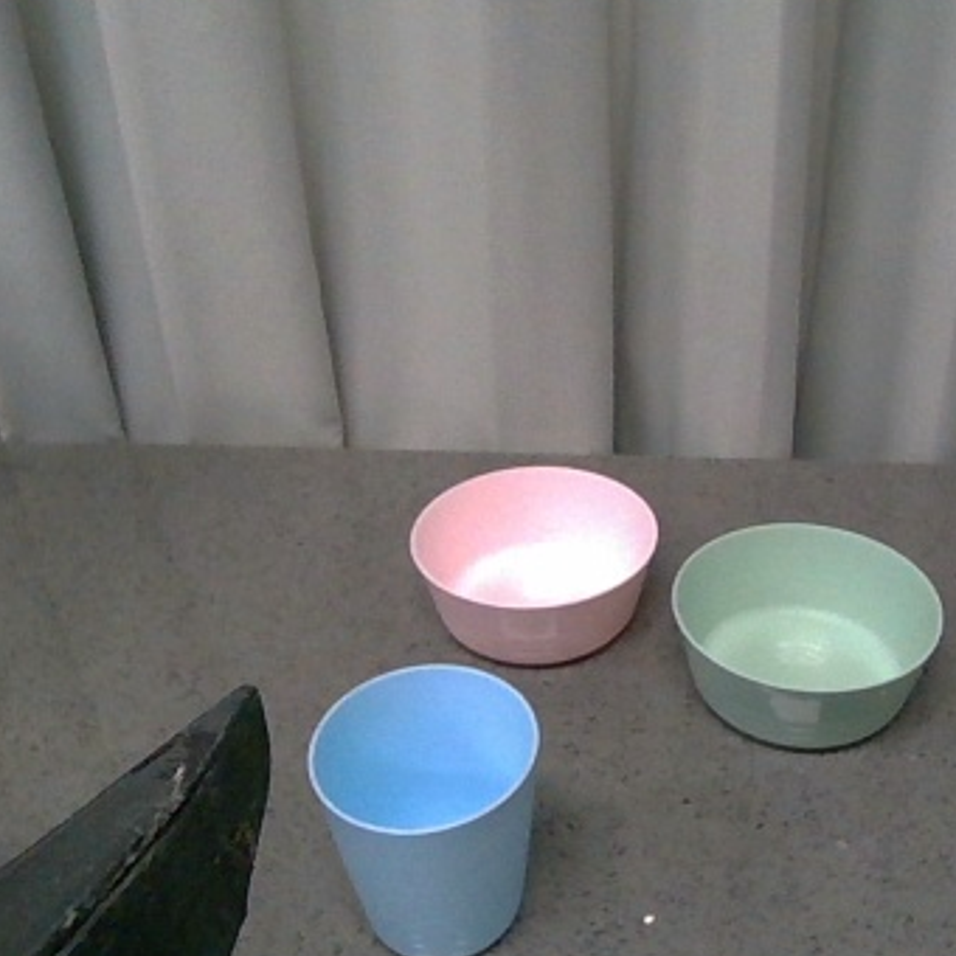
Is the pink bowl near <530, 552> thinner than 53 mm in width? no
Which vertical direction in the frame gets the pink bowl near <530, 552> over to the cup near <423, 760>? down
